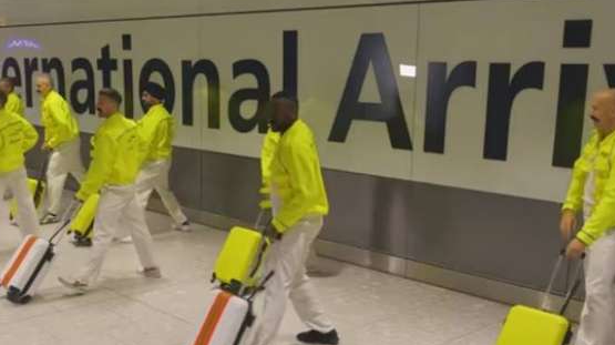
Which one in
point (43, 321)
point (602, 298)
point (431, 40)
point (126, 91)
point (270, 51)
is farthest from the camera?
point (126, 91)

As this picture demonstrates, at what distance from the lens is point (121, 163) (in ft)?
20.7

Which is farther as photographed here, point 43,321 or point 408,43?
point 408,43

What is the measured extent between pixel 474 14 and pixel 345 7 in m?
1.46

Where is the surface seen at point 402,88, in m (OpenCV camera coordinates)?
(0.88, -0.78, 6.99)

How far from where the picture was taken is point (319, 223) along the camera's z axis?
4994mm

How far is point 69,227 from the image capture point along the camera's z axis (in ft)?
27.5

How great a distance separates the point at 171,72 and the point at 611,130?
611 centimetres

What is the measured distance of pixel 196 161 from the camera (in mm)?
9466

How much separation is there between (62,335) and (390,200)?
133 inches

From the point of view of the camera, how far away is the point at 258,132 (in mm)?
8560

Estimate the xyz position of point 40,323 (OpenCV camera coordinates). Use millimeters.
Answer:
(-2072, 1168, 5627)

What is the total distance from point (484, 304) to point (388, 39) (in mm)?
2574

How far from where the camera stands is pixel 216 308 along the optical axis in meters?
4.62

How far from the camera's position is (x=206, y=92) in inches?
359

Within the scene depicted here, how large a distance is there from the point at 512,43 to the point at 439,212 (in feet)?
5.38

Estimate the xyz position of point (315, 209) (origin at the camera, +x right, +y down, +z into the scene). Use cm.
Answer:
(5, 24, 484)

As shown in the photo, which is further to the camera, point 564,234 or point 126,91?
point 126,91

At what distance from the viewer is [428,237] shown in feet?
22.9

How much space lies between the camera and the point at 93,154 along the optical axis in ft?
20.4

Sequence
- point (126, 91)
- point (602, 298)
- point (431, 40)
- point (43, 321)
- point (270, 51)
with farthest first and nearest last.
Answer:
point (126, 91)
point (270, 51)
point (431, 40)
point (43, 321)
point (602, 298)

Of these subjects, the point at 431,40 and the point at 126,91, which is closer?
the point at 431,40

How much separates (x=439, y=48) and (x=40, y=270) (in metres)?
3.95
